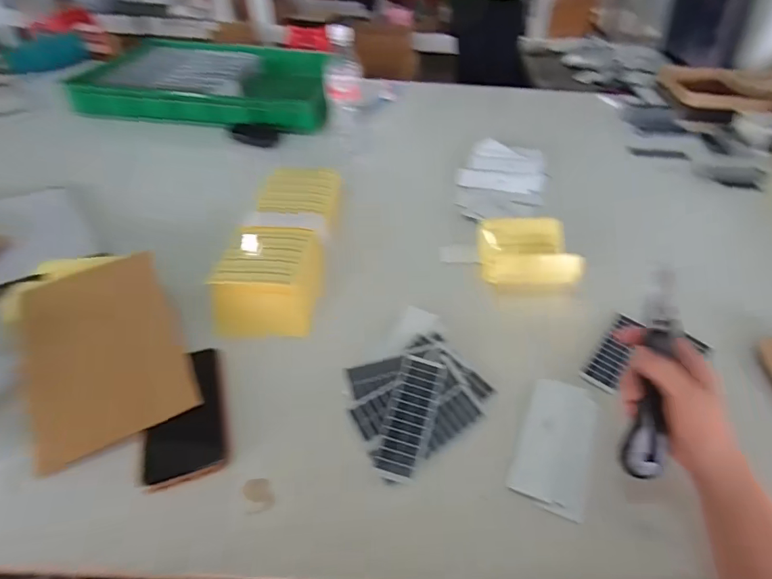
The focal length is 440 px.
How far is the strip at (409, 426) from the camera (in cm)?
46.2
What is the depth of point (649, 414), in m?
0.367
